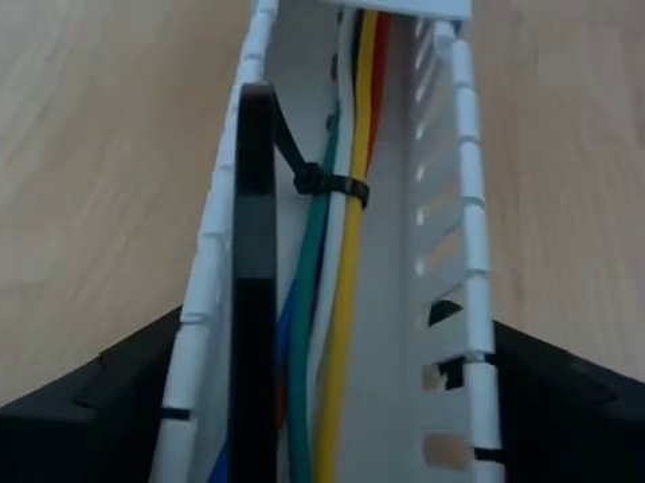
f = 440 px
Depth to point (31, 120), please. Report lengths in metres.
0.126 m
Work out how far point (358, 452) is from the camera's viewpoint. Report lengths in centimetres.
10.3 cm
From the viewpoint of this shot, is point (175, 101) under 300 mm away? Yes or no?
yes
